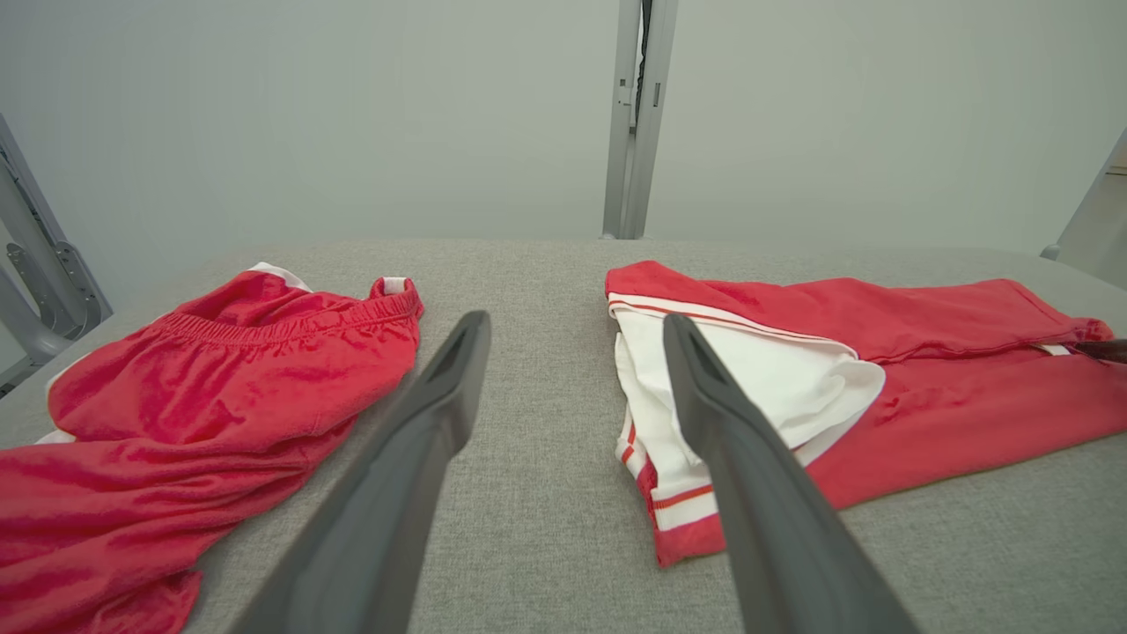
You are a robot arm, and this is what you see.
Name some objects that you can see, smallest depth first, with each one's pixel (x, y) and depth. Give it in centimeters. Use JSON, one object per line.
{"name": "red and white garment", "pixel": [191, 425], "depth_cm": 20.4}
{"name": "red and white garment", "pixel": [876, 391], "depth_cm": 21.6}

